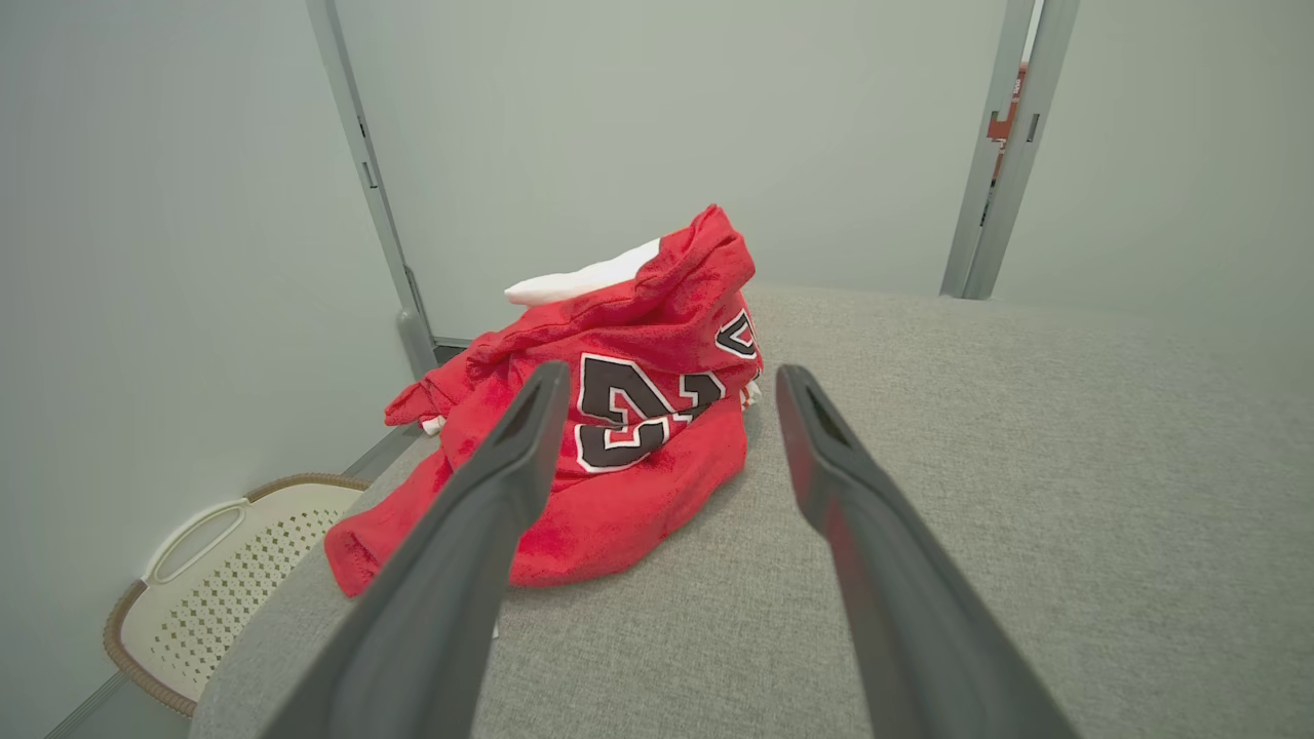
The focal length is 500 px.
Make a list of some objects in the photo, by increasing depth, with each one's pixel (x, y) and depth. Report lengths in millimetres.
- red fabric garment: [662, 361], 256 mm
- beige plastic basket: [169, 630], 469 mm

